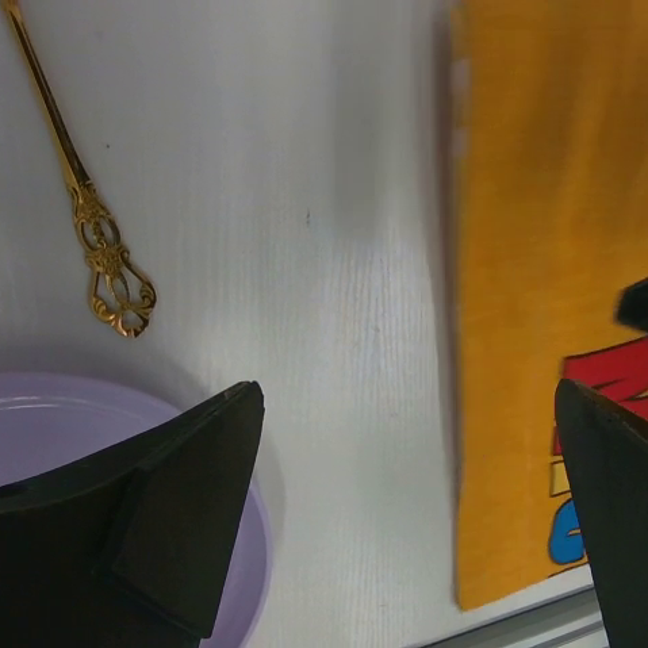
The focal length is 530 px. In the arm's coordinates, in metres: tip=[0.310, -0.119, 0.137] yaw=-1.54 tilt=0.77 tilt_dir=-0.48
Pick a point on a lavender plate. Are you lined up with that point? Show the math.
Lavender plate: at (31, 425)
Going straight down, the gripper lands at: (303, 316)
Gap right in the picture ≈ -0.117 m
Gap up in the picture ≈ -0.035 m
Picture right, in the arm's axes = (cos(yaw), sin(yaw)) = (cos(-1.54), sin(-1.54)) = (0.031, -1.000)
Picture up, in the arm's axes = (-sin(yaw), cos(yaw)) = (1.000, 0.031)
Move = gap right × picture right + gap up × picture up = -0.117 × (0.031, -1.000) + (-0.035) × (1.000, 0.031) = (-0.039, 0.116) m
New position = tip + move = (0.310, -0.119) + (-0.039, 0.116) = (0.271, -0.003) m
Distance to move = √((-0.039)² + 0.116²) = 0.122 m
Lined up (within 0.02 m)? 0.122 ≥ 0.02, so no
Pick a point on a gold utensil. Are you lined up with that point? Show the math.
Gold utensil: at (121, 290)
Going straight down, the gripper lands at: (303, 316)
Gap right in the picture ≈ -0.077 m
Gap up in the picture ≈ 0.018 m
Picture right, in the arm's axes = (cos(yaw), sin(yaw)) = (cos(-1.54), sin(-1.54)) = (0.031, -1.000)
Picture up, in the arm's axes = (-sin(yaw), cos(yaw)) = (1.000, 0.031)
Move = gap right × picture right + gap up × picture up = -0.077 × (0.031, -1.000) + 0.018 × (1.000, 0.031) = (0.016, 0.078) m
New position = tip + move = (0.310, -0.119) + (0.016, 0.078) = (0.326, -0.041) m
Distance to move = √(0.016² + 0.078²) = 0.080 m
Lined up (within 0.02 m)? 0.080 ≥ 0.02, so no
